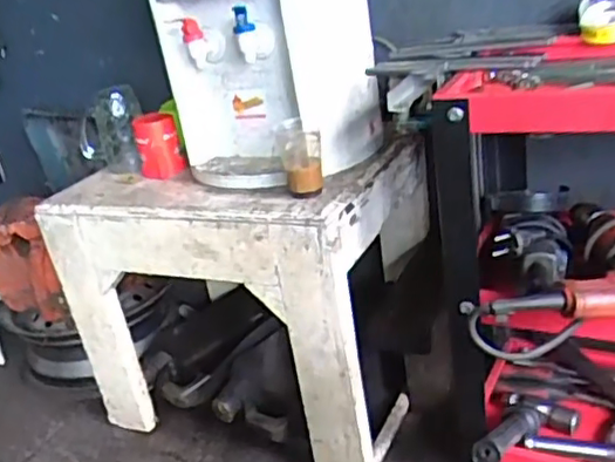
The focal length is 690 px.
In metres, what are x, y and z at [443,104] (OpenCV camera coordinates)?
(0.137, -0.127, 0.712)

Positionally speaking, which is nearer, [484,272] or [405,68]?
[405,68]

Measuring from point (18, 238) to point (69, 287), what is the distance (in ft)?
0.744

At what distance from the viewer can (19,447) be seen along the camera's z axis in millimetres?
1176

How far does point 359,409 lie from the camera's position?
93.4 cm

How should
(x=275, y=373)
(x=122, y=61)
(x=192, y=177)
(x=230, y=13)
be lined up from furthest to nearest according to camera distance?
(x=122, y=61) > (x=275, y=373) > (x=192, y=177) > (x=230, y=13)

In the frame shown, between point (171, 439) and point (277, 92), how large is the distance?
0.602 metres

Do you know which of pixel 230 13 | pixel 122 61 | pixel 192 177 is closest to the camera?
pixel 230 13

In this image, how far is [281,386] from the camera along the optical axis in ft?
3.700

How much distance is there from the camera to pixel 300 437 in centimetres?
107.7

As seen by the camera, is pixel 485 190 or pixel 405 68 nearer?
pixel 405 68

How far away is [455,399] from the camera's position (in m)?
1.091

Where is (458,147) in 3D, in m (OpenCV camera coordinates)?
(0.161, -0.090, 0.755)

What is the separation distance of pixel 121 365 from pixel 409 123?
0.638m

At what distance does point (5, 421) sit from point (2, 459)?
0.099 m

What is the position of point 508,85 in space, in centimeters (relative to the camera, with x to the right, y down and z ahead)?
(24.7, -17.9, 87.1)

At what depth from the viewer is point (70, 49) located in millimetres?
1423

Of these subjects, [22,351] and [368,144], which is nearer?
[368,144]

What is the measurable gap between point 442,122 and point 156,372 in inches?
27.98

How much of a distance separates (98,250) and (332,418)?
0.411m

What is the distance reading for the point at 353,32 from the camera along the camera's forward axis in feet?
3.989

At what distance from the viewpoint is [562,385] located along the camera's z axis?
1.010 meters

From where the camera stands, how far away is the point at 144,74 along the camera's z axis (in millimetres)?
1252
